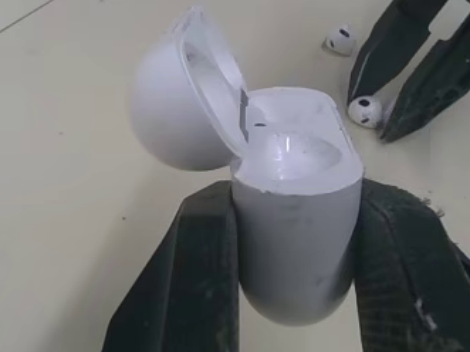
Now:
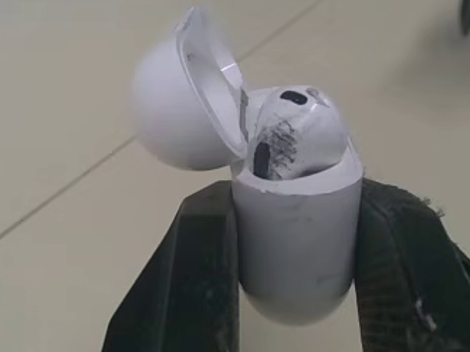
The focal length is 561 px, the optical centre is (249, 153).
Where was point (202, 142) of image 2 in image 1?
moved
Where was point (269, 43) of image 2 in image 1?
out of view
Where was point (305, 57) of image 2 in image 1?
out of view
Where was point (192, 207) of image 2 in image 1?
on the gripper
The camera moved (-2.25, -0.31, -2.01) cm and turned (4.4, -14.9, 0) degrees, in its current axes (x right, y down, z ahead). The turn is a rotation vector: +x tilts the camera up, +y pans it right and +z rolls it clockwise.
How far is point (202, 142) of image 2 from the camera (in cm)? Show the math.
Same point in image 1: it moved, so can't triangulate
Depth by eye ≈ 7.7 cm
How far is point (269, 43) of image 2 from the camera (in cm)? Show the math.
Same point in image 1: out of view, so can't triangulate
Depth by eye ≈ 39.6 cm
